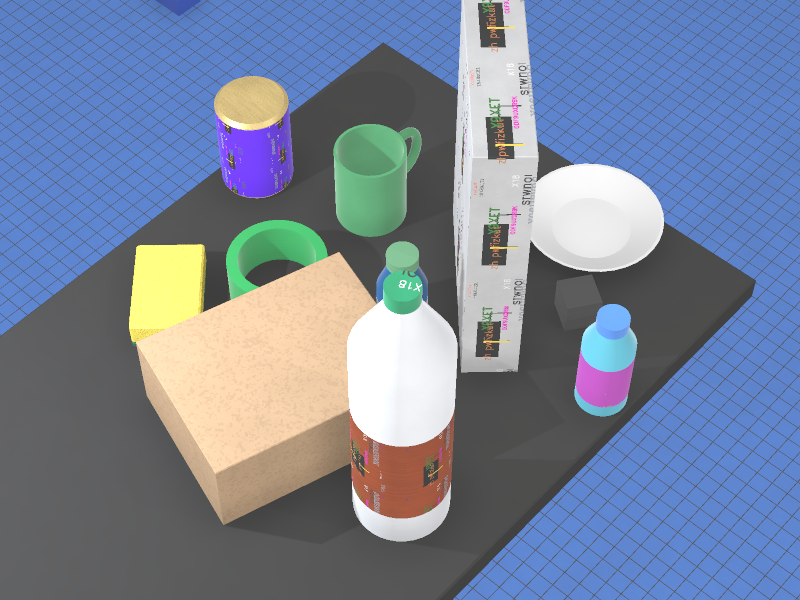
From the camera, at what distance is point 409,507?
1465 mm

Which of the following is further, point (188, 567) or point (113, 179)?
point (113, 179)

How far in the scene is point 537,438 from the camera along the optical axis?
5.176 feet

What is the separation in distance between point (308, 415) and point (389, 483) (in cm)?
10.3

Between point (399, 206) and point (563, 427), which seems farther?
point (399, 206)

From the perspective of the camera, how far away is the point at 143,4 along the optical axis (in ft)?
10.814

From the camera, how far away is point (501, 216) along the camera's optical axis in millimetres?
1442

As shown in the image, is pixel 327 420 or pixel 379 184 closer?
pixel 327 420

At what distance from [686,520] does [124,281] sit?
3.963 ft

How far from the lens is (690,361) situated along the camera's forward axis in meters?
2.782

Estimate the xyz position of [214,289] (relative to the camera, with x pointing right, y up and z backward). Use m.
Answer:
(-0.183, 0.010, -1.683)

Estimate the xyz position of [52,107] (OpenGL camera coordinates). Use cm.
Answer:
(-63.7, 35.3, -312.8)

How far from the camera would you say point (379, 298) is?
155.8 cm

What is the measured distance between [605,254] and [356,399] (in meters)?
0.433

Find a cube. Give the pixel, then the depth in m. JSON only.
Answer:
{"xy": [577, 302], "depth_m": 1.630}

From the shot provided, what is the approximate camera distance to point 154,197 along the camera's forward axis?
9.826 feet

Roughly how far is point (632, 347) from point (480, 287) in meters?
0.148

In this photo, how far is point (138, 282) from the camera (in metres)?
1.649

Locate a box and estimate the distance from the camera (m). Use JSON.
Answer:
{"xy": [260, 385], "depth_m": 1.507}
